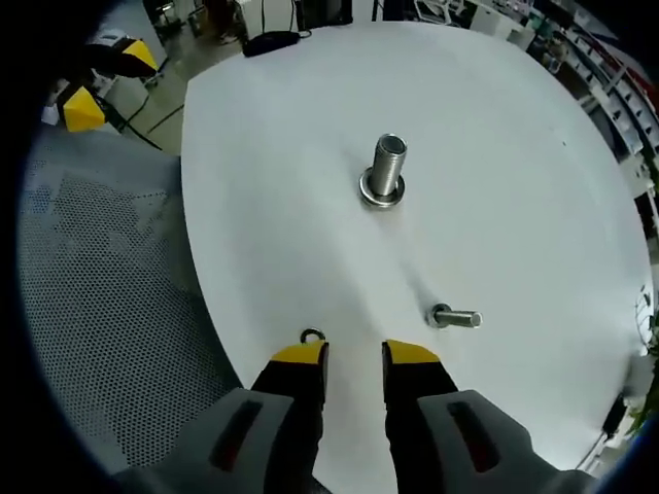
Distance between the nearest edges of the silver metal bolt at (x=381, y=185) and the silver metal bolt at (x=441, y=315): 83 mm
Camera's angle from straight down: 15°
